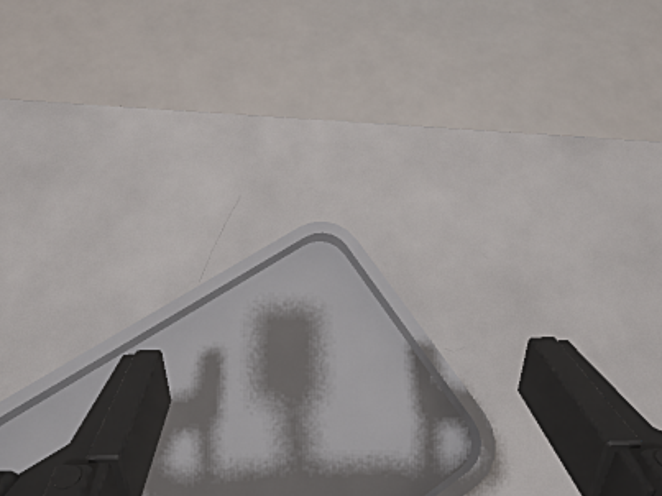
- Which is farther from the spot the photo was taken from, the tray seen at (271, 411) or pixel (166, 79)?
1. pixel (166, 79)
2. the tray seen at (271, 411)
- 1. pixel (166, 79)
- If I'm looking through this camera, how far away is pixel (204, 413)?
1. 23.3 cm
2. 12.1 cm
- 1. 23.3 cm
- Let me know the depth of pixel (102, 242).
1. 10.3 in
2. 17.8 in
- 1. 10.3 in
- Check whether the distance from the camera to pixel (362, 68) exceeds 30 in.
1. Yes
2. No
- 1. Yes
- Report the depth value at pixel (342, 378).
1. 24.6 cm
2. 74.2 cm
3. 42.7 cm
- 1. 24.6 cm
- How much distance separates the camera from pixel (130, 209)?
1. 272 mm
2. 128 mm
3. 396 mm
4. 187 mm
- 1. 272 mm
